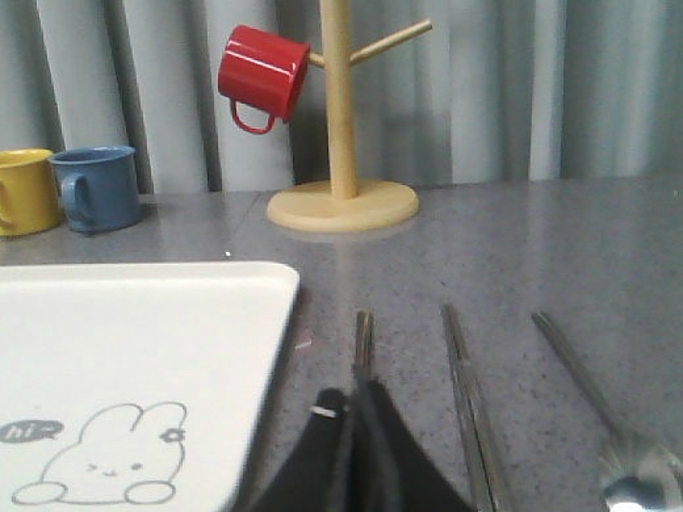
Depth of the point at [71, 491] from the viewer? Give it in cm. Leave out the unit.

26.8

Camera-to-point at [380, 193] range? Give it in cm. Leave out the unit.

63.9

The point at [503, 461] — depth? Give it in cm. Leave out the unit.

27.4

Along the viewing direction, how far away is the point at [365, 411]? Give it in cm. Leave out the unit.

10.0

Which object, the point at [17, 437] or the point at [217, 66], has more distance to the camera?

point at [217, 66]

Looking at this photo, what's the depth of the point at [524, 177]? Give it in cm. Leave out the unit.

71.6

